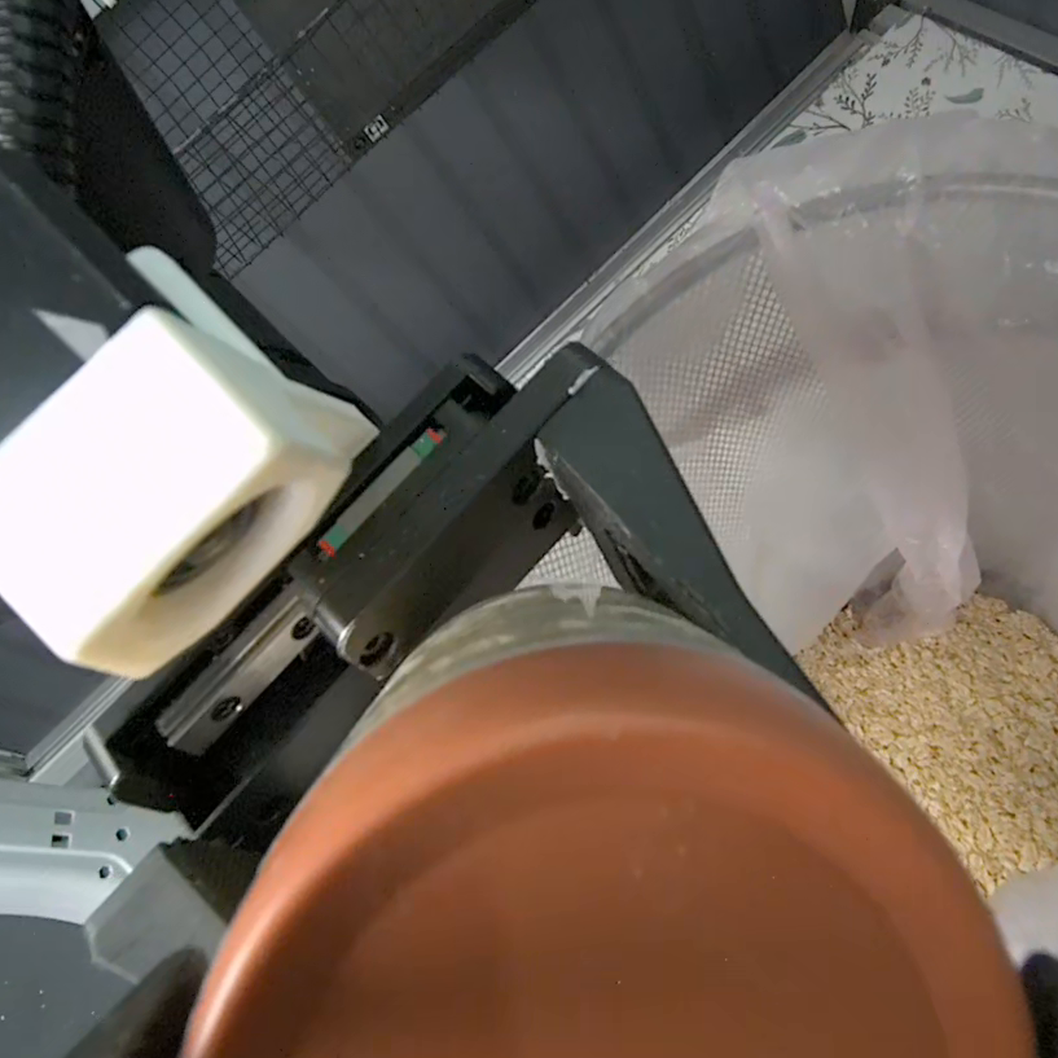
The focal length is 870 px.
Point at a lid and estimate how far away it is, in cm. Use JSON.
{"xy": [615, 1035], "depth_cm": 7.4}
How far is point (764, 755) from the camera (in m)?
0.074
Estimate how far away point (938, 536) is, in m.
0.390
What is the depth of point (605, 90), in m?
0.697
